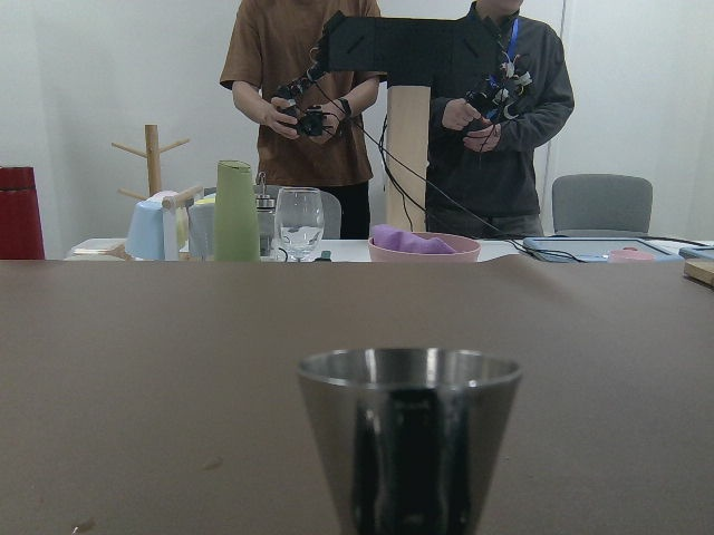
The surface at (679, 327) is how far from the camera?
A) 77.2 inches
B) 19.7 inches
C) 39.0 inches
B) 19.7 inches
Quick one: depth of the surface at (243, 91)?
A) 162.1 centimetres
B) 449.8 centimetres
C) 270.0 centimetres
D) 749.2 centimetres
A) 162.1 centimetres
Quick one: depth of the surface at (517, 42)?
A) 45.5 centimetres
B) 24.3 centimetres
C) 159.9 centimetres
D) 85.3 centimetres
C) 159.9 centimetres
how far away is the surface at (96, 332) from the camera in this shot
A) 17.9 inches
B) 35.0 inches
A) 17.9 inches
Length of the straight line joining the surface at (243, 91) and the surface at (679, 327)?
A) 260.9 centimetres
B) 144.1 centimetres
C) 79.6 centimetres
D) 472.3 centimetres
B) 144.1 centimetres
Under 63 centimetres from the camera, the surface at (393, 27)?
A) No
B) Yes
A) No
